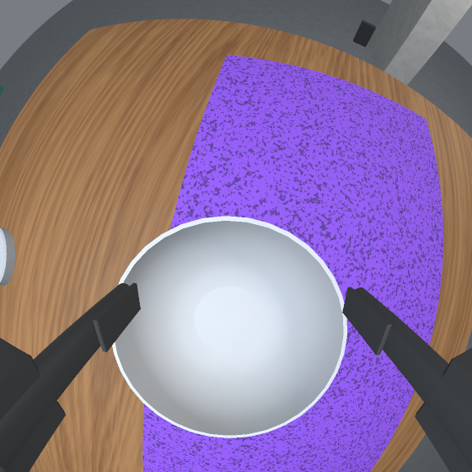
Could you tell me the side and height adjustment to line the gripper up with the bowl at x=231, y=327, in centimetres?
0.9 to the left, 6.8 down
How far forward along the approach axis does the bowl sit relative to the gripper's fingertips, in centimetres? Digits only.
7.6
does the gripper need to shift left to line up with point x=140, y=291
Yes.
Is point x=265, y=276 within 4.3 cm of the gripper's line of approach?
Yes.
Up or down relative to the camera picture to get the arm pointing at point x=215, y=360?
down
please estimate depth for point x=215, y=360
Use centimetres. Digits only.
18.4
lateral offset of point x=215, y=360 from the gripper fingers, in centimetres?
2.4 to the left
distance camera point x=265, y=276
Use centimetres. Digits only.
19.0
